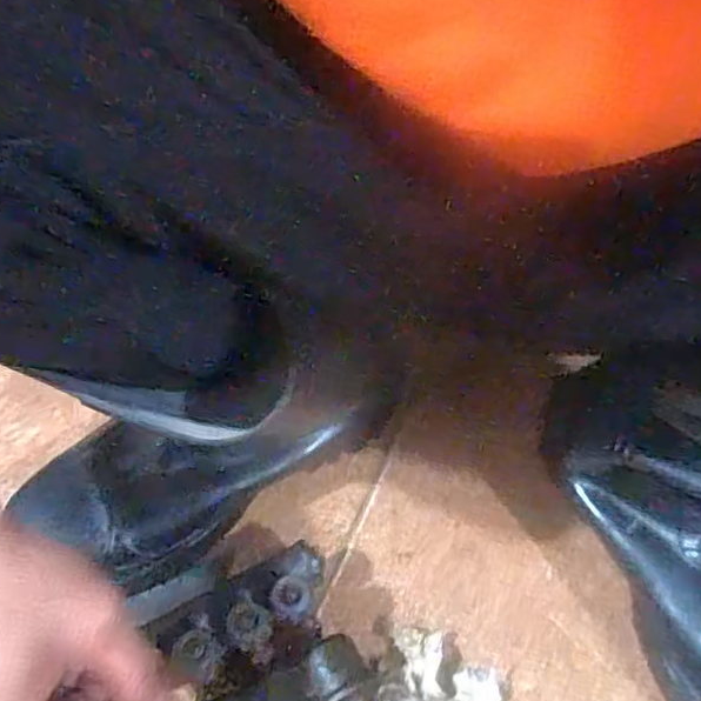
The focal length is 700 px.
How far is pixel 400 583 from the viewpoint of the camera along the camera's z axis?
0.442 m

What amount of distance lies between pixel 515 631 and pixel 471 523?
76mm

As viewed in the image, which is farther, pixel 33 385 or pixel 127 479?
pixel 33 385

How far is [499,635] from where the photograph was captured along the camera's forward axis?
1.381ft

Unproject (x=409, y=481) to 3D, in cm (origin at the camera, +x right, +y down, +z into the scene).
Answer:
(4.2, 9.4, 49.3)

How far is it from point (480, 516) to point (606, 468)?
93 millimetres

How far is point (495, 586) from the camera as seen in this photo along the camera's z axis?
1.448 feet

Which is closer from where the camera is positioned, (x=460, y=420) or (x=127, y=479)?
(x=127, y=479)

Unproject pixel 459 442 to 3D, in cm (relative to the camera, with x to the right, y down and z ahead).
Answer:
(7.9, 6.9, 51.0)

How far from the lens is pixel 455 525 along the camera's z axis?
1.544 feet

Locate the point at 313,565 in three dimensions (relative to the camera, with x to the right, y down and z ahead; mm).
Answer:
(-22, 126, 399)

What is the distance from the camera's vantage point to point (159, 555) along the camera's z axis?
41.7cm

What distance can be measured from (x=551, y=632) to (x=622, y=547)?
70mm

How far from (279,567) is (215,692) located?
3.01 inches

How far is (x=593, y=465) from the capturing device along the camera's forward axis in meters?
0.428

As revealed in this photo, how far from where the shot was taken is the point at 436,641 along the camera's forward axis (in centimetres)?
40.0

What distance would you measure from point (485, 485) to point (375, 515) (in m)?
0.081

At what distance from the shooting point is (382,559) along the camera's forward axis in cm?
45.3

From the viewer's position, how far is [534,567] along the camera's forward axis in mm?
450

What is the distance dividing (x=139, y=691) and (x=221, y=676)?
3.56 inches

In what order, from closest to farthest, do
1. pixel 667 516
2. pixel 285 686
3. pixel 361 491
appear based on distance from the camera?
pixel 285 686 → pixel 667 516 → pixel 361 491

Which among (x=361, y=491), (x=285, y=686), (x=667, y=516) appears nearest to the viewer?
(x=285, y=686)
